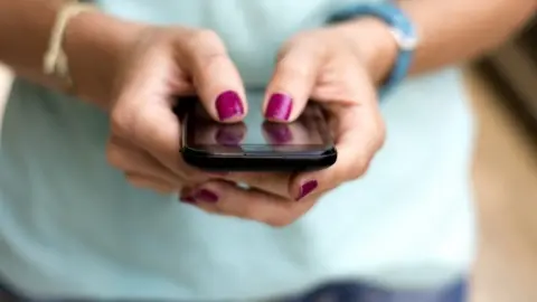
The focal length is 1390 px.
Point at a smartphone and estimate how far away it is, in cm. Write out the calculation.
Location: (255, 141)
Edges: (182, 137), (333, 145)
Size in pixels = √((333 − 182)² + (145 − 137)²) = 151 px
True size ≈ 6.7 cm
Depth = focal length × true size / size in pixels = 1390 × 6.7 / 151 = 61.7 cm
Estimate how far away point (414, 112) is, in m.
0.77
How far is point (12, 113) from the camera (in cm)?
74.2
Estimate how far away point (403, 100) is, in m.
0.77
